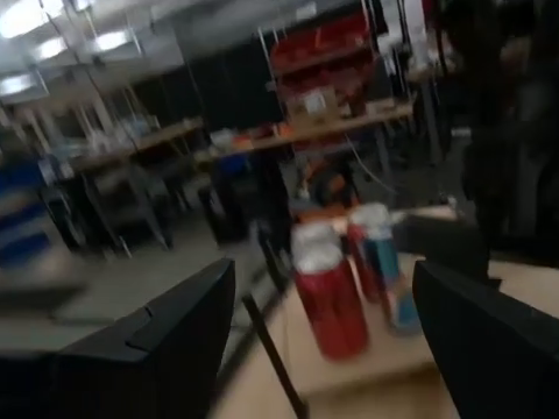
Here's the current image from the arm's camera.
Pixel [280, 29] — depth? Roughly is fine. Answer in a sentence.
In camera coordinates, pixel [280, 29] has a depth of 434 cm.

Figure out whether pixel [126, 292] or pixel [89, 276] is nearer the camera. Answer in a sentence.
Out of pixel [89, 276] and pixel [126, 292], closest to the camera is pixel [126, 292].

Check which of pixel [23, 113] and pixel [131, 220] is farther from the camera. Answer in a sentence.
Of pixel [23, 113] and pixel [131, 220], the one sitting further away is pixel [23, 113].

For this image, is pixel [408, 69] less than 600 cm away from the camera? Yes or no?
Yes.

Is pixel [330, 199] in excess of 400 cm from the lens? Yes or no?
No.

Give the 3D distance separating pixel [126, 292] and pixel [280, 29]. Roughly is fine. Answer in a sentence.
The segment joining pixel [126, 292] and pixel [280, 29] has a length of 326 cm.

